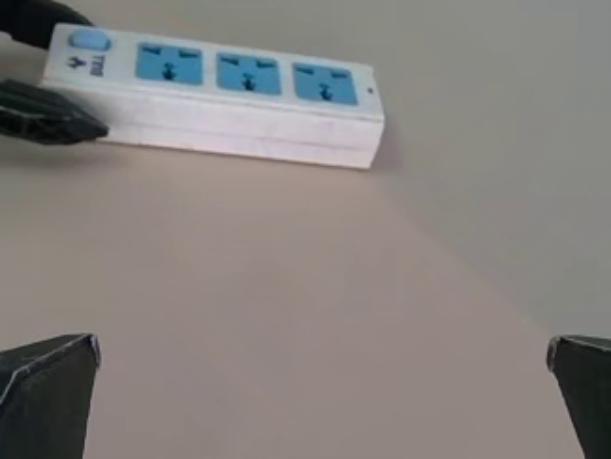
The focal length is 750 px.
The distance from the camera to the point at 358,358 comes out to 12.9 in.
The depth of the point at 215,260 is 13.8 in.
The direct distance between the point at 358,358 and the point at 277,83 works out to 6.3 in.
